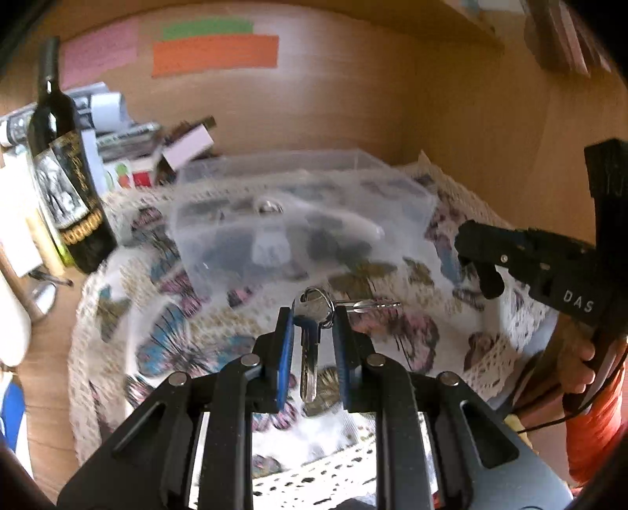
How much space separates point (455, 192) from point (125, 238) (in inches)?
21.95

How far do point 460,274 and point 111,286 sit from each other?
389 mm

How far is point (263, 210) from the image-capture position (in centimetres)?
27.0

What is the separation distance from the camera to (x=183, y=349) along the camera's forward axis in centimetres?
15.2

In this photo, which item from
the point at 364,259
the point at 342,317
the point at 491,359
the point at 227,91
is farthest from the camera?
the point at 227,91

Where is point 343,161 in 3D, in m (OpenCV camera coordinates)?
(0.043, -0.136, 0.338)

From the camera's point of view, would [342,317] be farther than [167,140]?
No

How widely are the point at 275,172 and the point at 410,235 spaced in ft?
0.665

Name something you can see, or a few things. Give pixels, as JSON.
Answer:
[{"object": "desk", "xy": [43, 353]}, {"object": "dark wine bottle", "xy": [66, 188]}]

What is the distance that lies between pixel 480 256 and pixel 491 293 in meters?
0.036

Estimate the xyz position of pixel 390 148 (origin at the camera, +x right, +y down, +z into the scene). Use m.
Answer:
(0.178, -0.245, 0.509)

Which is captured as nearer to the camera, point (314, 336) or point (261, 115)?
point (314, 336)

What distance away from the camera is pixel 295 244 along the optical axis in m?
0.197

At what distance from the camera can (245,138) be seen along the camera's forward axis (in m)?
0.373

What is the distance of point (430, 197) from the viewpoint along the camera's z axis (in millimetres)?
228

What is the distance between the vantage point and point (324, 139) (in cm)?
43.7

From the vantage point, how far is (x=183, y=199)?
280mm

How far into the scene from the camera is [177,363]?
0.467 feet
